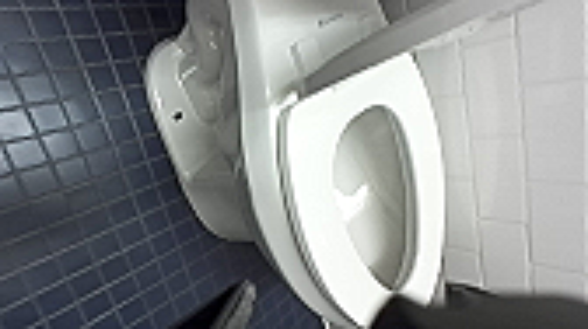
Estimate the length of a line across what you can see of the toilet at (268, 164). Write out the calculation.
True size ~ 52.3 cm
Endpoints: (173, 164), (439, 164)
Size in pixels = 439 - 173 = 266 px
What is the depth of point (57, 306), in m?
0.56
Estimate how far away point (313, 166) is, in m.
0.37
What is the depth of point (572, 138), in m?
0.48
